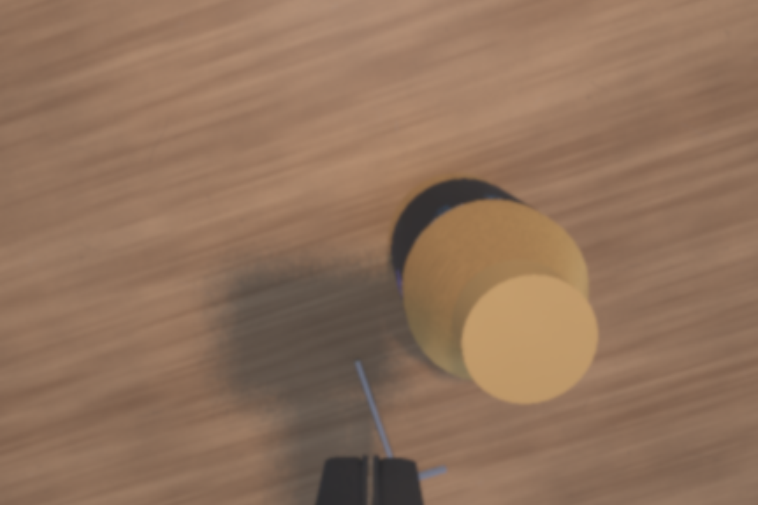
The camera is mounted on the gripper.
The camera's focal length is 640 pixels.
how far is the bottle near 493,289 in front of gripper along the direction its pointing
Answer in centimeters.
3.2 cm
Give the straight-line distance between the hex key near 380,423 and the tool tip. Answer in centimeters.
13.1 cm
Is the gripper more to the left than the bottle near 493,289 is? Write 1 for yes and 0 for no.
1
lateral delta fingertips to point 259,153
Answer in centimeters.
Left by 4.2 cm
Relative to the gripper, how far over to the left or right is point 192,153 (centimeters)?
Left by 6.5 cm
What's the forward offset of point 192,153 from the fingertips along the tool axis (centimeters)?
12.7 cm
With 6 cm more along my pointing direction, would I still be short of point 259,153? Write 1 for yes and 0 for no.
1
